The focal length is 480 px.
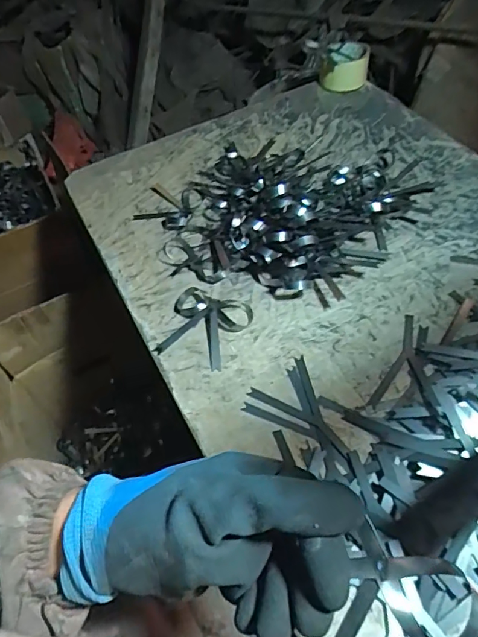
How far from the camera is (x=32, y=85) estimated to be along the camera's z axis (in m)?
1.558

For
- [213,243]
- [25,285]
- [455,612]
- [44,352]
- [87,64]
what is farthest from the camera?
[87,64]

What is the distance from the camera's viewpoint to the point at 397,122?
0.758 meters

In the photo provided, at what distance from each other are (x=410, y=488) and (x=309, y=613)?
0.770 ft

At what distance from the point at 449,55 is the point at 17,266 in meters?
1.288

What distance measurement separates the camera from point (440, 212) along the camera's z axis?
63.5 centimetres

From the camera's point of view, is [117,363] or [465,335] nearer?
[465,335]

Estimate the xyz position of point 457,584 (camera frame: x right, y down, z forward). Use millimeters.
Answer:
(168, 205, 369)

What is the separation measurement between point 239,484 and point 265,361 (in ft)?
0.937

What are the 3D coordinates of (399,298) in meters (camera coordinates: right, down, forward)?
(0.186, -0.023, 0.554)

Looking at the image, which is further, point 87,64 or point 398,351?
point 87,64

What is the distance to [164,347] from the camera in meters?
0.526

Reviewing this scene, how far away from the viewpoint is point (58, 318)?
0.848 metres

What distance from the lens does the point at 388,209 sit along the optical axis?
622mm

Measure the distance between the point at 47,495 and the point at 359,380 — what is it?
1.094 ft

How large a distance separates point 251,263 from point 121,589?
0.400 metres

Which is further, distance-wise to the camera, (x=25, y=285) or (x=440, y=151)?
(x=25, y=285)

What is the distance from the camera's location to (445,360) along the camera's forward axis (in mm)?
491

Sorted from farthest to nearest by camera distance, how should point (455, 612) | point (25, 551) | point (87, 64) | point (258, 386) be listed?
point (87, 64) → point (258, 386) → point (455, 612) → point (25, 551)

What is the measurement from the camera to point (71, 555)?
239mm

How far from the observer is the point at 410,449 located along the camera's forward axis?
1.416ft

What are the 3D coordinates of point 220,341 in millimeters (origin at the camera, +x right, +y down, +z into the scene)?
(-20, 25, 531)

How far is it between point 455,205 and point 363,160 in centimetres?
15.0
